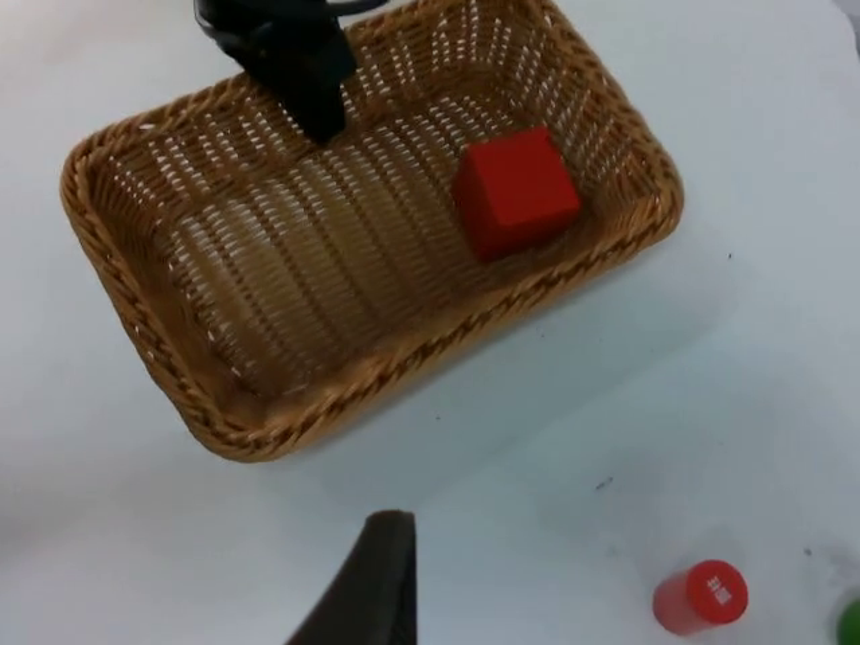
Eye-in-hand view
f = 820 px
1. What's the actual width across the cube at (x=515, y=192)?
~70 mm
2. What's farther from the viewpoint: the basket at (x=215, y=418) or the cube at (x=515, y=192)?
the cube
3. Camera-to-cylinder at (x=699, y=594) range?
~374 mm
